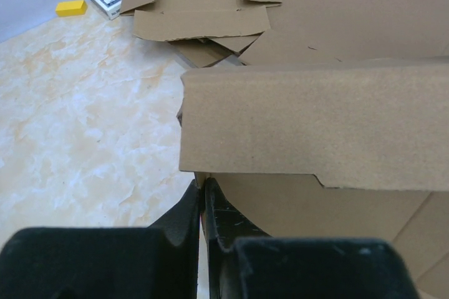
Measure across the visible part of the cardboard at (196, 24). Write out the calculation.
Real size ≈ 18.0 cm
Edge pixels: (134, 26), (268, 22)
Apparent size = sqrt((268 - 134)^2 + (26 - 22)^2) = 134 px
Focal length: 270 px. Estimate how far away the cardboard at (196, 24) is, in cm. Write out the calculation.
Depth = focal length * real size / apparent size = 270 * 18.0 / 134 = 36.3 cm
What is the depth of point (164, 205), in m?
0.288
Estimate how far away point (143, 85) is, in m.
0.376
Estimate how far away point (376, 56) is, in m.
0.315
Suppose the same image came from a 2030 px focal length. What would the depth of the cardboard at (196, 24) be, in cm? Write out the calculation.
Depth = focal length * real size / apparent size = 2030 * 18.0 / 134 = 272.7 cm
